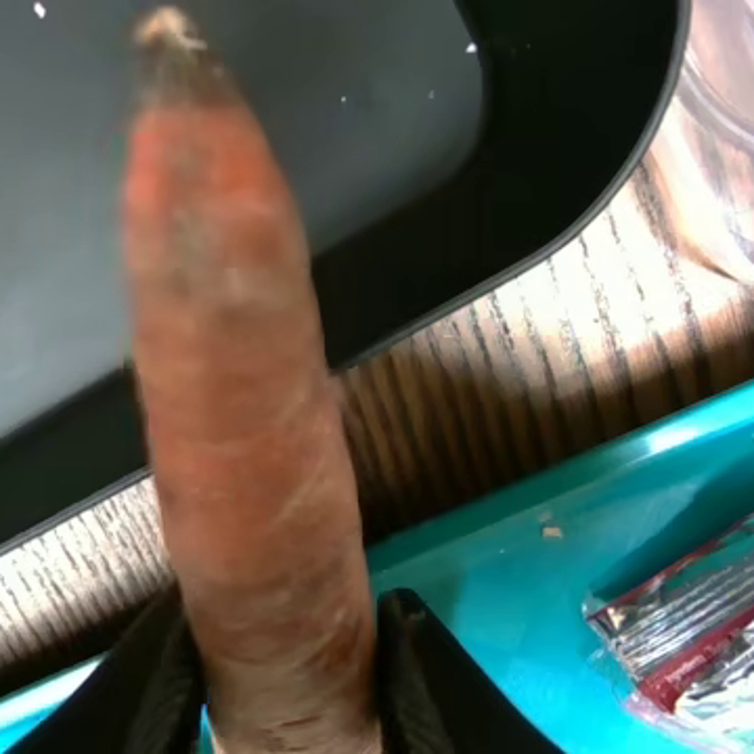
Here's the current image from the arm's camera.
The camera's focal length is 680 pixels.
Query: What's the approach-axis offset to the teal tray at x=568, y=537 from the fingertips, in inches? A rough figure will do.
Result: I'd say 1 inch.
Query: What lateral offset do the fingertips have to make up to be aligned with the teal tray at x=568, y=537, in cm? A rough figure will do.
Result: Should be 5 centimeters to the right.
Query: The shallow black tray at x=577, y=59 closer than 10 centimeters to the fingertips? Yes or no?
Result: Yes.
